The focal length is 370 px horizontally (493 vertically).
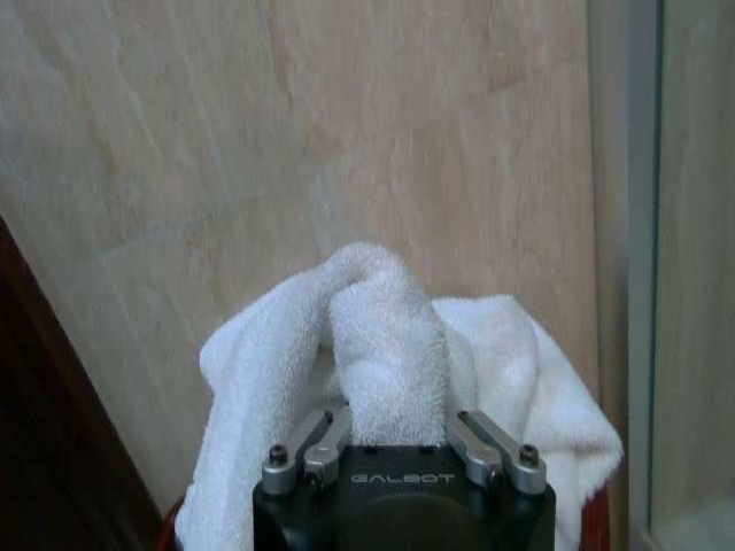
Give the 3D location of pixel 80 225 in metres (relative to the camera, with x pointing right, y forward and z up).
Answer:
(-0.237, 0.299, 0.035)

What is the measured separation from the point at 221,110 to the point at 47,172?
0.460 ft

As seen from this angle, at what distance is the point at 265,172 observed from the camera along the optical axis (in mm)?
301

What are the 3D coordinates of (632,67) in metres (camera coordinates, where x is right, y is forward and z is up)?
(0.190, 0.266, 0.117)

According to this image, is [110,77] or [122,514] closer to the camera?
[110,77]

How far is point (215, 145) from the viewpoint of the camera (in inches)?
11.47

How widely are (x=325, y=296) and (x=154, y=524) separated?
33.2 centimetres

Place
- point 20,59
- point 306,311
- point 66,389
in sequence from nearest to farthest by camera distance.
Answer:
point 306,311, point 20,59, point 66,389

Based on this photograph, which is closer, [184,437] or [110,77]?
[110,77]

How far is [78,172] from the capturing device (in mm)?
287

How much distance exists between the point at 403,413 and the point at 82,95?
292mm

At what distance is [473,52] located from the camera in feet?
0.948

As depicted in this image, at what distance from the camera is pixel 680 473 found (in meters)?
0.383

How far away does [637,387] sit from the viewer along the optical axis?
0.348 meters

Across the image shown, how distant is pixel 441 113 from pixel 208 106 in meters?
0.183

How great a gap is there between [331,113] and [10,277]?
27.4 cm

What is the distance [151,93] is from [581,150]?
0.350 meters

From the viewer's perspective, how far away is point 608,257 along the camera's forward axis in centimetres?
32.6

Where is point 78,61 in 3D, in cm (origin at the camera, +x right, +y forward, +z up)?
(-21.2, 26.5, 12.0)

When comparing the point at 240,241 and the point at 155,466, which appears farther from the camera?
the point at 155,466

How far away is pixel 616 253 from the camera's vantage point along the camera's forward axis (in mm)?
320

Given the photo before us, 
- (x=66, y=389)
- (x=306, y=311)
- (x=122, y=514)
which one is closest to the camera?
(x=306, y=311)

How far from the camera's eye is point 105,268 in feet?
1.019
